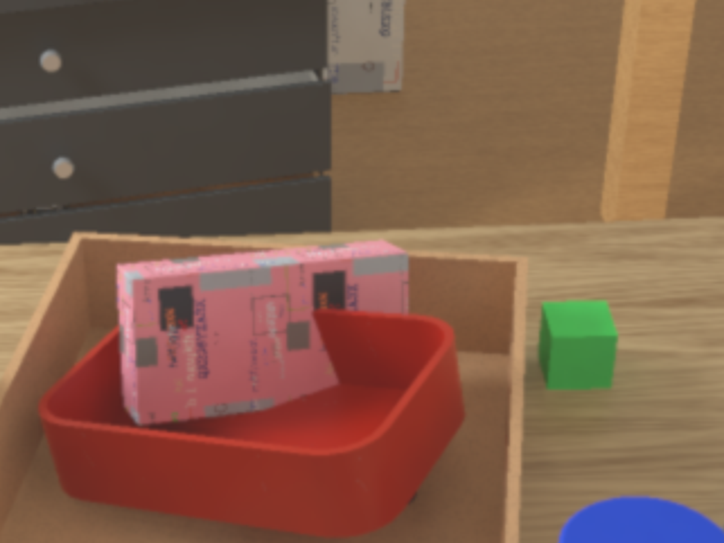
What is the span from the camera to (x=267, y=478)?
0.838 metres

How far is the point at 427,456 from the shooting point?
34.60 inches

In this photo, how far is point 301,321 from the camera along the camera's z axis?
0.964 meters

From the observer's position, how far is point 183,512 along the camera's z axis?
2.879 ft

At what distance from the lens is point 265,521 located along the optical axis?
85.4cm
